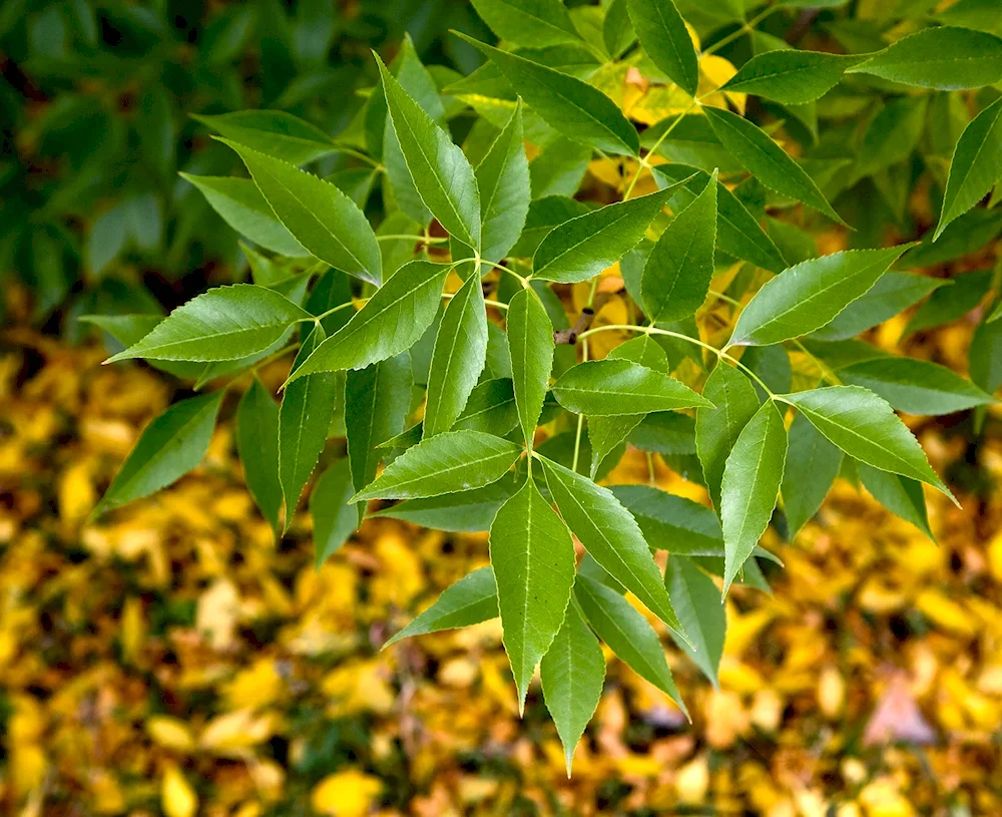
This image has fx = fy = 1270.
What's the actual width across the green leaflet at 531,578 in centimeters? 2.9
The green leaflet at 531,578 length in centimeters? 8.5
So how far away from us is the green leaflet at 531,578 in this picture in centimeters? 46.7
